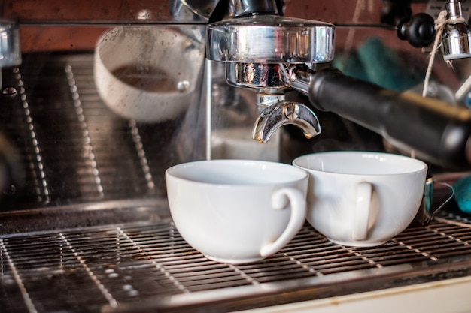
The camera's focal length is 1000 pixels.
Can you tell how far the cup rim at pixel column 268, row 163 is from the camera? (Unit: centimeters) -> 71.2
Length of the cup rim at pixel column 268, row 163? (Unit: centimeters) -> 9.7
I'm about to grab the second white cup at pixel column 362, row 195. How wide is it? (Unit: centimeters) -> 8.0
How broad is the white ceramic cup at pixel column 236, row 206? (Unit: centimeters) -> 8.9
Let me know the depth of the white ceramic cup at pixel column 236, row 206. (Unit: centimeters) -> 64.0
